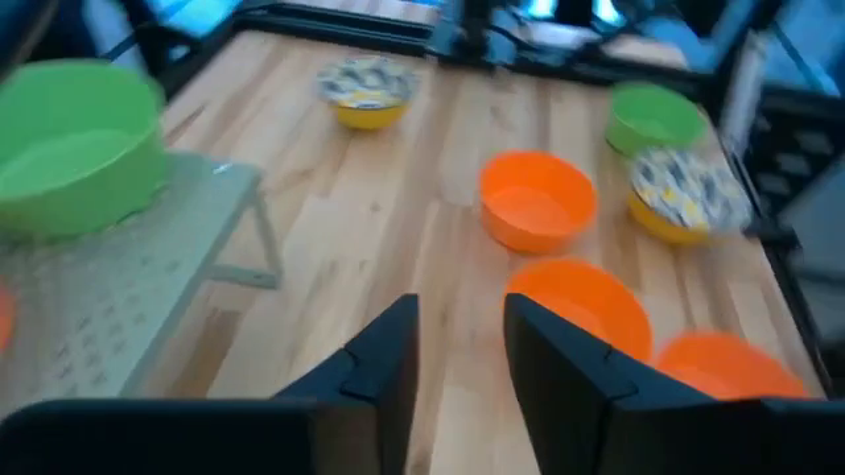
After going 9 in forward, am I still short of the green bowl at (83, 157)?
no
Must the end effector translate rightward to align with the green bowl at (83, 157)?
no
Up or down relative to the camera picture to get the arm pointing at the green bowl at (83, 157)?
up
